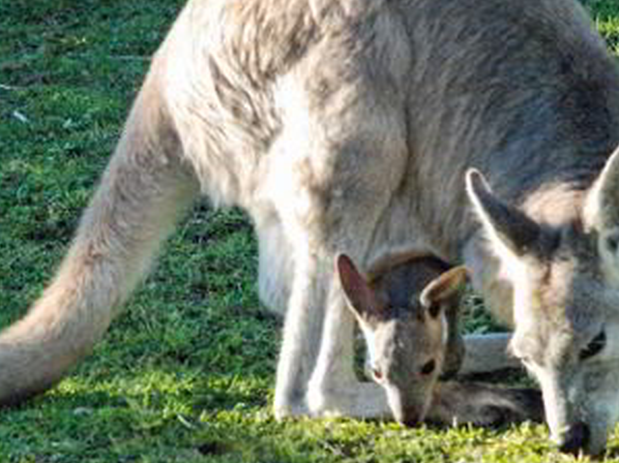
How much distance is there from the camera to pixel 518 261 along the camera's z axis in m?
8.76

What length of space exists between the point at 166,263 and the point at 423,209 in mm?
2227

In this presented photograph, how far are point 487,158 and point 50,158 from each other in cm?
420

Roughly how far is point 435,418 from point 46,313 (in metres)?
1.23

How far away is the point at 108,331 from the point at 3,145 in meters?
3.02

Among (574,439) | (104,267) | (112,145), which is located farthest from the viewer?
(112,145)

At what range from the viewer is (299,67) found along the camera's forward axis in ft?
31.4

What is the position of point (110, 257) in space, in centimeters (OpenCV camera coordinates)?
(-54, 7, 1019)

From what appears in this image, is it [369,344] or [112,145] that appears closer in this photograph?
[369,344]

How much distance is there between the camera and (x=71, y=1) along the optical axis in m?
16.5

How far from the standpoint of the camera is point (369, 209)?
9485 millimetres

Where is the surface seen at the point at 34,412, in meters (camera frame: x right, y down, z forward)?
(-0.72, 0.47, 9.77)

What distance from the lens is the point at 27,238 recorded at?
40.6 ft

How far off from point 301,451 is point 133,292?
1.67 metres

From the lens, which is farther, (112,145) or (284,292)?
(112,145)

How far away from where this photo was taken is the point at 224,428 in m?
9.47

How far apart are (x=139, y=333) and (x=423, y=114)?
163 cm

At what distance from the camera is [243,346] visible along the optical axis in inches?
421

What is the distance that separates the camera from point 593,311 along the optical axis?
8562 mm

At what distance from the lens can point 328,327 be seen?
953cm

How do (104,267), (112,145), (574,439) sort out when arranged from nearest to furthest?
(574,439) < (104,267) < (112,145)

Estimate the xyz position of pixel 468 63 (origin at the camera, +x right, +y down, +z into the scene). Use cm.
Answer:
(40, -43, 951)
